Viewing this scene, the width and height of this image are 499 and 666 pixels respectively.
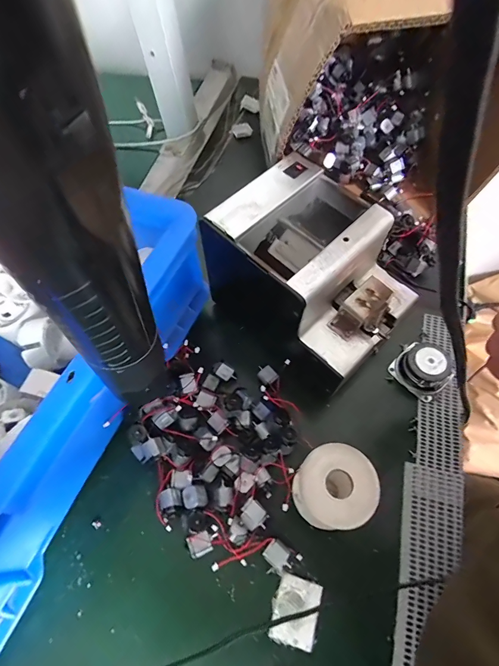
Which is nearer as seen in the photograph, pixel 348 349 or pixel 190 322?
pixel 348 349

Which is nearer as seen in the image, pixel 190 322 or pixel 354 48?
pixel 190 322

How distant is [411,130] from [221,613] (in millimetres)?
628

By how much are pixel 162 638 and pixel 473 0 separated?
0.63 m

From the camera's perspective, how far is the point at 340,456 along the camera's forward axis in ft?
0.99

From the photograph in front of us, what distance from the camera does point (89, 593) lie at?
0.31 m

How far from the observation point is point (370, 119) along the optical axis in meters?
0.51

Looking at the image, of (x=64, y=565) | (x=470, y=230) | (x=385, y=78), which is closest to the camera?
(x=64, y=565)

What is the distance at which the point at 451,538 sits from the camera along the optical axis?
1.056 ft

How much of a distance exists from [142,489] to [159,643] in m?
0.12

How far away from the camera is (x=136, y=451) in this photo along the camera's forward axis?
34.3 centimetres

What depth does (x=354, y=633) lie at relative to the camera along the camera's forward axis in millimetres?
298

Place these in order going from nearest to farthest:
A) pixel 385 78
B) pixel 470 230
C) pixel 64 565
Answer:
pixel 64 565 → pixel 385 78 → pixel 470 230

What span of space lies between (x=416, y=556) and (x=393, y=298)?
0.23m

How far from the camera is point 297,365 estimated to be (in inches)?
15.67

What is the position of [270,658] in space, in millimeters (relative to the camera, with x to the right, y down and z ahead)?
(16, 261, 290)

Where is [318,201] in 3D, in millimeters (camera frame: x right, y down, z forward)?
(69, -132, 362)

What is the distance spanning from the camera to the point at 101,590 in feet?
1.02

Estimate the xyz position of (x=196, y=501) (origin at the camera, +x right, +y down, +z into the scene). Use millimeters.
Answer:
(-47, 150, 322)

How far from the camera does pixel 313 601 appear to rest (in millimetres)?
305

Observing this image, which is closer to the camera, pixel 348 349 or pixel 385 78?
pixel 348 349

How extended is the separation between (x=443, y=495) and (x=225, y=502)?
0.669 ft

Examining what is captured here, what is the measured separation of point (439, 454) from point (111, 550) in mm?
322
